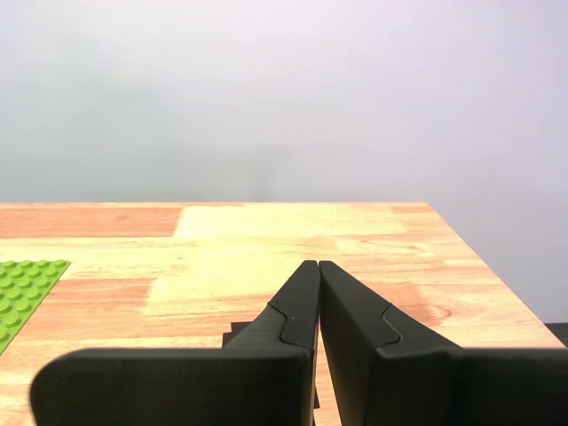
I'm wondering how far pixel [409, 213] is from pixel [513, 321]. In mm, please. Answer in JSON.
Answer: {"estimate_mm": 209}
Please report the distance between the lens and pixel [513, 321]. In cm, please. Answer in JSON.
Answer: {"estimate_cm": 33}
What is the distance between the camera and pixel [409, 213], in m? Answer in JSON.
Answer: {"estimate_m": 0.51}
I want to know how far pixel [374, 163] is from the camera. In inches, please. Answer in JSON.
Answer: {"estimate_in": 25}
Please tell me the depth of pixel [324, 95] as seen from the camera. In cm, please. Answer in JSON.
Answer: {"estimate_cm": 58}
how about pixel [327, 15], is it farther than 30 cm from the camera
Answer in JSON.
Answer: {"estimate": true}
